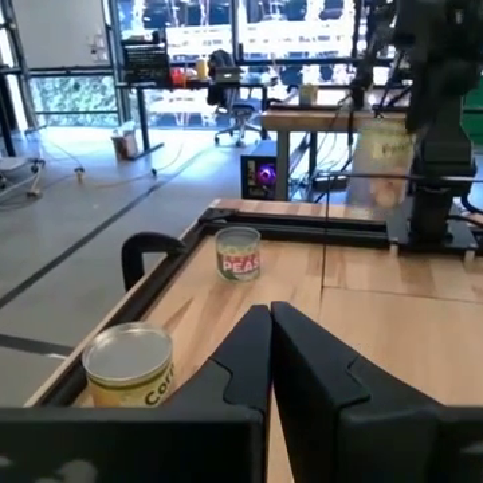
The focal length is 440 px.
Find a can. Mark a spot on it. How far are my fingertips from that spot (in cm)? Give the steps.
Where the fingertips would meet: at (267, 322), depth ≈ 11.0 cm
Can: at (129, 366), depth ≈ 32.6 cm
Ahead = object depth − fingertip depth = 32.6 − 11.0 = 21.6 cm
Right of the fingertips ≈ -8.3 cm
Down from the fingertips ≈ 7.2 cm
Total distance = √(ahead² + right² + down²) = √(21.6² + (-8.3)² + 7.2²) = 24.2 cm
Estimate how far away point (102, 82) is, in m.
4.897
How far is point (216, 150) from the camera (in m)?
4.889
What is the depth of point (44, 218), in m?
3.239
